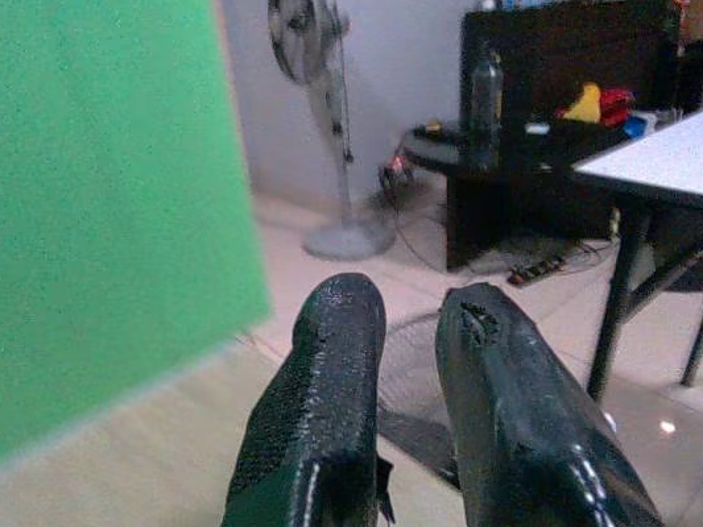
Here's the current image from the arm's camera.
Query: Would you say the point at (78, 422) or the point at (173, 511) is farther from the camera?
Result: point at (78, 422)
Query: Would you say the point at (219, 218) or the point at (135, 133) is farther from the camera?
Result: point at (219, 218)
Query: Find the depth of the point at (57, 507). I need it in cm. Leave out the unit.
Result: 28.1
Query: depth of the point at (44, 164)
I need it in cm. Leave out the unit.
Result: 26.3
Query: Please tell me the depth of the point at (112, 177) as seen from the camera. I need it in cm. Leave out the unit.
Result: 28.6
